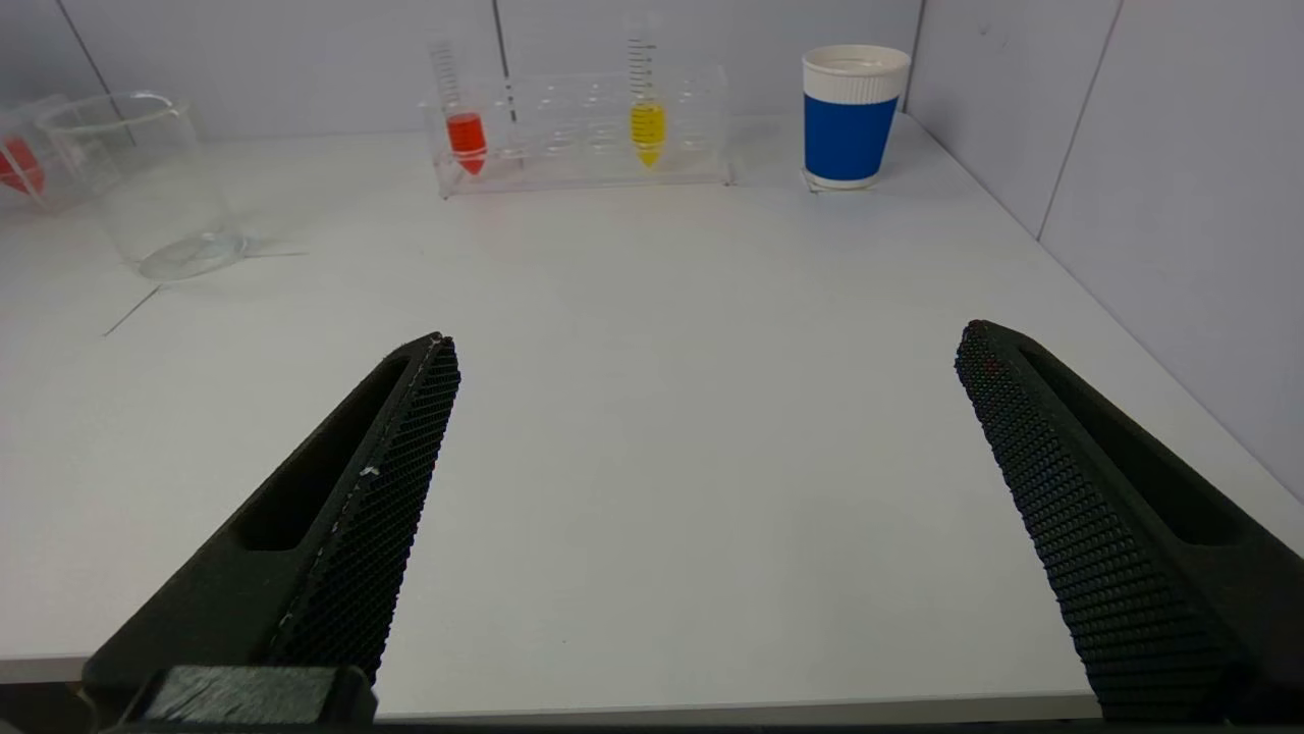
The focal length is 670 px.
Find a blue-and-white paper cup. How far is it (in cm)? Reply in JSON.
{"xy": [853, 74], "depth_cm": 45.8}
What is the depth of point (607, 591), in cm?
24.5
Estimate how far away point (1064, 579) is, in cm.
9.2
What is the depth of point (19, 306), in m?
0.429
